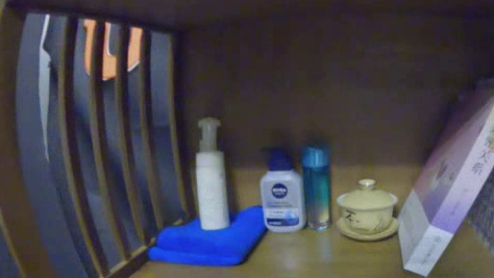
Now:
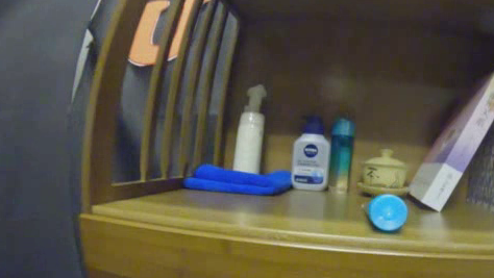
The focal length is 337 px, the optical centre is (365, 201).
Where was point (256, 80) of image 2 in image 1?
[207, 105]
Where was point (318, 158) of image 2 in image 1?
[289, 198]
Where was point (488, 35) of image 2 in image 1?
[486, 14]
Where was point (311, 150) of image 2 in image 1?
[279, 190]
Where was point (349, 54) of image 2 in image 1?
[311, 57]
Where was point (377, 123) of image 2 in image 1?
[356, 142]
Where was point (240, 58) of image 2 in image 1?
[183, 78]
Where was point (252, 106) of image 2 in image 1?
[207, 142]
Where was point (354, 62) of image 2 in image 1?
[319, 68]
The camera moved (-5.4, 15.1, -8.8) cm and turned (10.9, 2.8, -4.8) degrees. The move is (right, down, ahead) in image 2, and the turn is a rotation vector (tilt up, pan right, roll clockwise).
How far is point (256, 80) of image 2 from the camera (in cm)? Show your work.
In image 1: (207, 105)
Lens distortion: too large to triangulate
Depth by eye ~ 55.8 cm
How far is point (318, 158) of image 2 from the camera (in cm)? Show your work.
In image 1: (289, 198)
Lens distortion: too large to triangulate
Depth by eye ~ 53.8 cm
